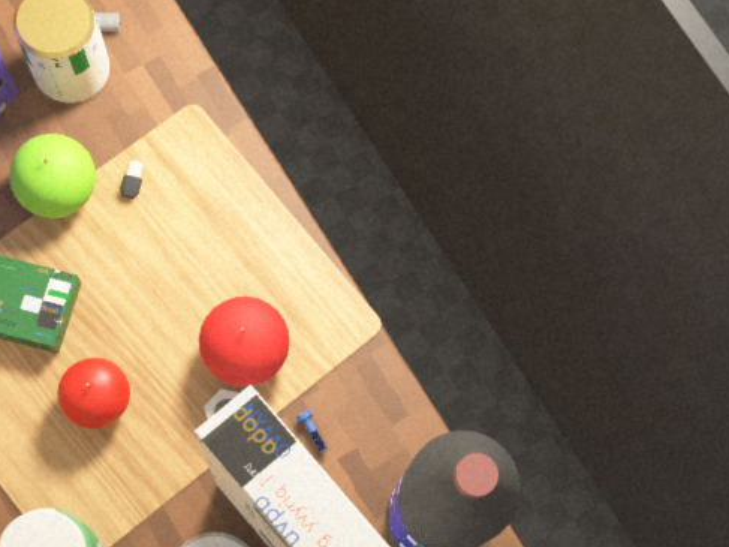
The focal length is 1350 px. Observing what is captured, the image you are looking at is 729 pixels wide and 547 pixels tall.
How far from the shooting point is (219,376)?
1.224 m

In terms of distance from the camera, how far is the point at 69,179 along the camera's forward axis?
4.091 ft

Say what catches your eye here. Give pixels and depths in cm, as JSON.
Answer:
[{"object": "box", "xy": [24, 303], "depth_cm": 125.0}, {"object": "can", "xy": [62, 42], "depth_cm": 123.7}]

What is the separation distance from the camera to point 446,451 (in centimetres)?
100.0

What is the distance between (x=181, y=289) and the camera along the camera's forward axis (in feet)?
4.238

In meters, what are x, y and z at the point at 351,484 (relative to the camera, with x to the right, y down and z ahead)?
(-0.012, 0.196, 1.251)

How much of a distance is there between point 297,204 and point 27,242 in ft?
0.849

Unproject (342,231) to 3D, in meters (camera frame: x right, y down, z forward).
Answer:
(-0.036, -0.067, 2.149)

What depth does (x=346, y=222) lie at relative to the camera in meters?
2.154

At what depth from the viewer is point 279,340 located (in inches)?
47.95

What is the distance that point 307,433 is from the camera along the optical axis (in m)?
1.262

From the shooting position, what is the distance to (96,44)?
1.269 meters
